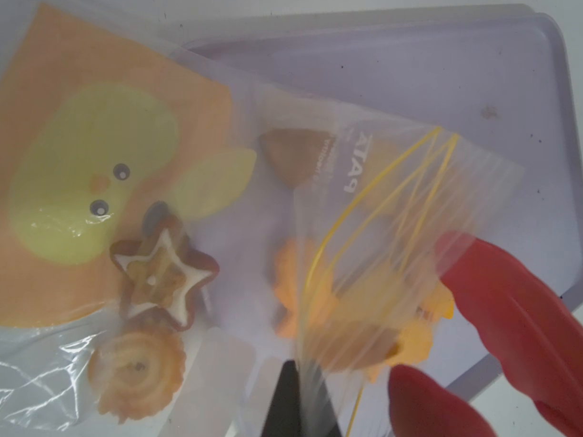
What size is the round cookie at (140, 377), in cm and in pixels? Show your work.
True span ≈ 4.1 cm
Opposite edges: (124, 328), (153, 415)
Apparent span = √((153 - 124)² + (415 - 328)²) = 92 px
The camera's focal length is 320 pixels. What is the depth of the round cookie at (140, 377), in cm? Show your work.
Distance from the camera = focal length · true span / apparent span = 320 · 4.1 / 92 = 14.3 cm
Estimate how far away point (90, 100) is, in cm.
15.3
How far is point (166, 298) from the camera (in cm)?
15.2
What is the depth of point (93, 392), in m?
0.152
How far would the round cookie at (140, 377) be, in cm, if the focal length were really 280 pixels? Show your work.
Distance from the camera = focal length · true span / apparent span = 280 · 4.1 / 92 = 12.5 cm
